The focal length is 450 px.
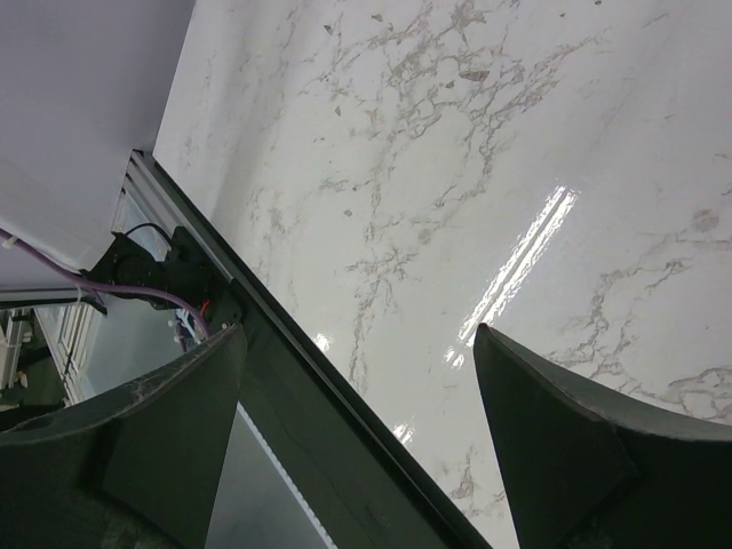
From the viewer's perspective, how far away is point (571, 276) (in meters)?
0.310

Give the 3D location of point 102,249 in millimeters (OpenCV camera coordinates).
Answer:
(-283, -28, 480)

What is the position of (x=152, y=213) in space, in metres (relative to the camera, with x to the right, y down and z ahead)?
(-0.336, -0.099, 0.708)

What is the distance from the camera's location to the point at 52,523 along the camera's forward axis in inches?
2.41

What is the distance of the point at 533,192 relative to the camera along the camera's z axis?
1.069ft

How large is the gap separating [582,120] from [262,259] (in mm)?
366

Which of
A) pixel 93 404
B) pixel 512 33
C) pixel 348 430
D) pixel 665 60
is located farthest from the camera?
pixel 348 430

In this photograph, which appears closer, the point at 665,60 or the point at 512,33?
the point at 665,60

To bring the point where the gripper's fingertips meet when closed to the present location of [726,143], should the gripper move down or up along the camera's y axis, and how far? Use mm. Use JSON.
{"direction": "up", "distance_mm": 97}

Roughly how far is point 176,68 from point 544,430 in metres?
0.755

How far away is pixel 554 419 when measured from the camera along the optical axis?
88mm

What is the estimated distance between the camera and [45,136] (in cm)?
66.0

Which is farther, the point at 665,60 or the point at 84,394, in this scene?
the point at 84,394

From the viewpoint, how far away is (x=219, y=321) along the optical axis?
1.902ft

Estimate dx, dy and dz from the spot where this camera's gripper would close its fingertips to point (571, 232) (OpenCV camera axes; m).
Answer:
(0.146, -0.051, 0.161)

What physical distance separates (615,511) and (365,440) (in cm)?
39.2

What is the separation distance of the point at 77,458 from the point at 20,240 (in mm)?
482

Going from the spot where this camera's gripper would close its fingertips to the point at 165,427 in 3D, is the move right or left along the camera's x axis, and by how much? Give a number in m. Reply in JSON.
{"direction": "left", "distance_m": 0.038}

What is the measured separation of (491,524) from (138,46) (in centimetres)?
76.3

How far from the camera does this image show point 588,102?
30.1 centimetres

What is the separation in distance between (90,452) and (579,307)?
307 mm

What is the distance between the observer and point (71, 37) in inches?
23.85

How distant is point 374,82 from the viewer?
41.9 cm

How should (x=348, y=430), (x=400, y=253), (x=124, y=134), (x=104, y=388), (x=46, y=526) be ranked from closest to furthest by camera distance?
(x=46, y=526), (x=400, y=253), (x=348, y=430), (x=124, y=134), (x=104, y=388)

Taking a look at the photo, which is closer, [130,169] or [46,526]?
[46,526]

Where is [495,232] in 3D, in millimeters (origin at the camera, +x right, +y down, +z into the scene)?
(102, -33, 345)

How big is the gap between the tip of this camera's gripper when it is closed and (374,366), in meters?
0.285
